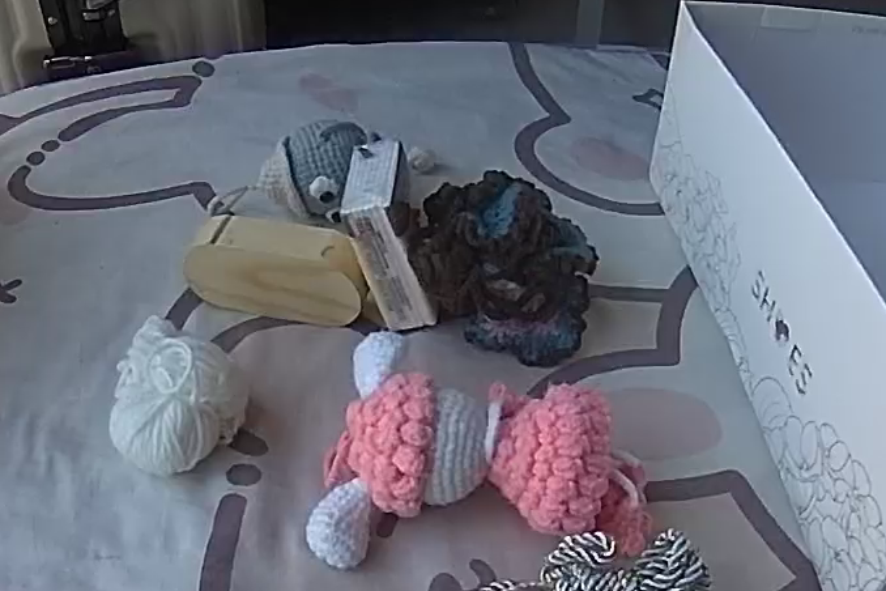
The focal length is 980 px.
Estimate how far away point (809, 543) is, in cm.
36.9
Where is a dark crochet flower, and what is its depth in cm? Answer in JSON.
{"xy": [508, 264], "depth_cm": 41.9}
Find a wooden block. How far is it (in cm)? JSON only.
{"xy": [273, 264], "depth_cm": 44.9}
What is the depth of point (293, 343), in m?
0.46
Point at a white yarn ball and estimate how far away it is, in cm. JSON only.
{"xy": [175, 402], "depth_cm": 39.4}
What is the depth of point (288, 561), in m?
0.39
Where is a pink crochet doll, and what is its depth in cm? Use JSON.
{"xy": [456, 454], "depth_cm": 36.8}
